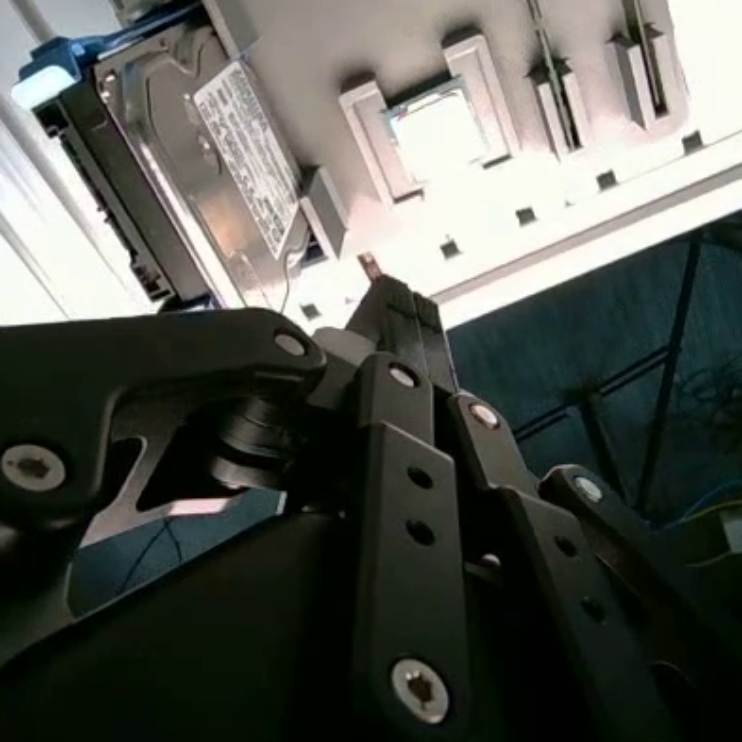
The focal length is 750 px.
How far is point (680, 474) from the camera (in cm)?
144.2
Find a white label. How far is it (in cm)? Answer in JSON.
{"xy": [229, 106], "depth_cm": 27.3}
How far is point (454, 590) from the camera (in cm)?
8.0
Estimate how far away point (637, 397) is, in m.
1.35
